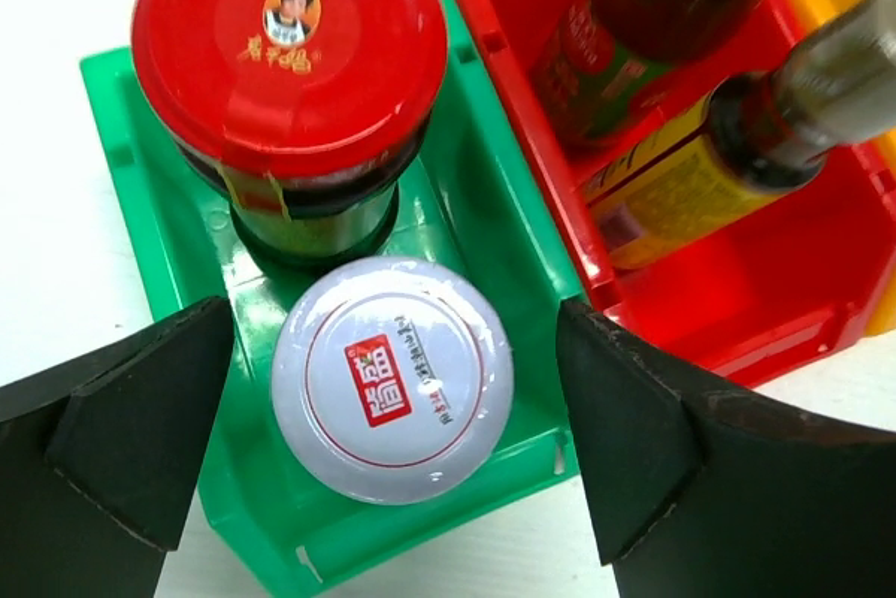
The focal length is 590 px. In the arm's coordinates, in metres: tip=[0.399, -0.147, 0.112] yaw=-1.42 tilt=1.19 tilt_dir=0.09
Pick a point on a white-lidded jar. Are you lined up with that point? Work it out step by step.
White-lidded jar: pixel (393, 377)
Spot straight below the gripper: (391, 311)
Offset right in the image: about 0.002 m
Offset up in the image: about -0.016 m
Image right, in the arm's axes = (cos(yaw), sin(yaw)) = (cos(-1.42), sin(-1.42)) = (0.150, -0.989)
Image up, in the arm's axes = (-sin(yaw), cos(yaw)) = (0.989, 0.150)
Move = offset right * image right + offset up * image up = 0.002 * (0.150, -0.989) + (-0.016) * (0.989, 0.150) = (-0.016, -0.004) m
New position = tip + move = (0.399, -0.147) + (-0.016, -0.004) = (0.383, -0.151) m
Distance to move = sqrt((-0.016)^2 + (-0.004)^2) = 0.016 m
Lined up (within 0.02 m)? 0.016 < 0.02, so yes
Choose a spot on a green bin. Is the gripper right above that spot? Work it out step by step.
Green bin: pixel (115, 135)
Spot straight below the gripper: (391, 311)
Offset right in the image: about -0.080 m
Offset up in the image: about 0.052 m
Image right, in the arm's axes = (cos(yaw), sin(yaw)) = (cos(-1.42), sin(-1.42)) = (0.150, -0.989)
Image up, in the arm's axes = (-sin(yaw), cos(yaw)) = (0.989, 0.150)
Move = offset right * image right + offset up * image up = -0.080 * (0.150, -0.989) + 0.052 * (0.989, 0.150) = (0.039, 0.087) m
New position = tip + move = (0.399, -0.147) + (0.039, 0.087) = (0.438, -0.060) m
Distance to move = sqrt(0.039^2 + 0.087^2) = 0.095 m
Lined up (within 0.02 m)? 0.095 >= 0.02, so no
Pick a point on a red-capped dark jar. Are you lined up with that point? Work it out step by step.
Red-capped dark jar: pixel (288, 38)
Spot straight below the gripper: (391, 311)
Offset right in the image: about -0.026 m
Offset up in the image: about 0.047 m
Image right, in the arm's axes = (cos(yaw), sin(yaw)) = (cos(-1.42), sin(-1.42)) = (0.150, -0.989)
Image up, in the arm's axes = (-sin(yaw), cos(yaw)) = (0.989, 0.150)
Move = offset right * image right + offset up * image up = -0.026 * (0.150, -0.989) + 0.047 * (0.989, 0.150) = (0.043, 0.033) m
New position = tip + move = (0.399, -0.147) + (0.043, 0.033) = (0.442, -0.114) m
Distance to move = sqrt(0.043^2 + 0.033^2) = 0.054 m
Lined up (within 0.02 m)? 0.054 >= 0.02, so no
